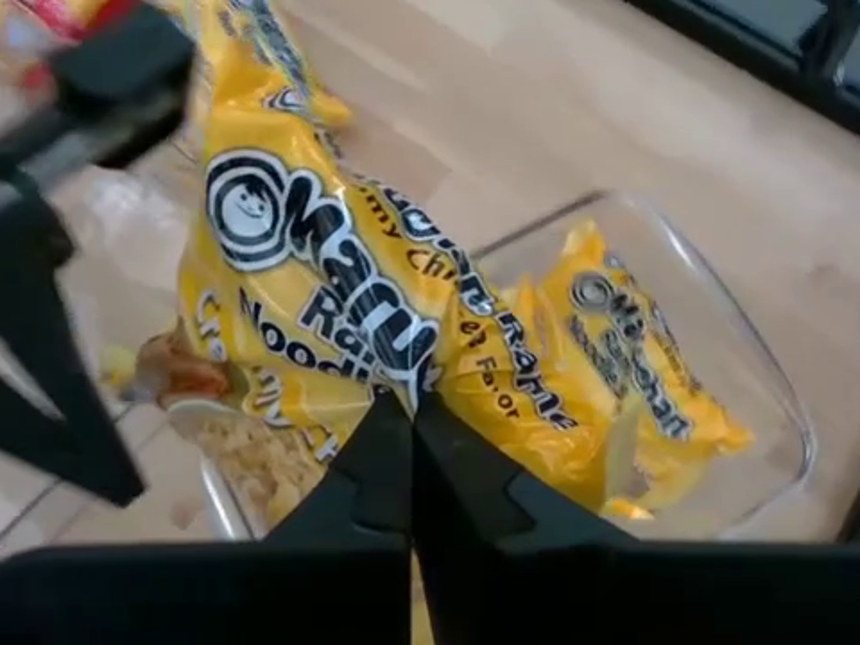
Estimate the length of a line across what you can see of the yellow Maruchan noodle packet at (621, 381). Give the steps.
True span: about 12.2 cm
Endpoints: (545, 277), (695, 483)
Span in the image = sqrt((695 - 545)^2 + (483 - 277)^2) = 255 px
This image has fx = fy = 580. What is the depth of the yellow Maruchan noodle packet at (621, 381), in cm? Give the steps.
Depth = focal length * true span / span in the image = 580 * 12.2 / 255 = 27.7 cm
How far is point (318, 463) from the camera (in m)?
0.12
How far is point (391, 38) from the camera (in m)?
0.42
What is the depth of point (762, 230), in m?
0.39
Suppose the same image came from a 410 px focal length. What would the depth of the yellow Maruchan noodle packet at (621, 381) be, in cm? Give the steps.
Depth = focal length * true span / span in the image = 410 * 12.2 / 255 = 19.6 cm
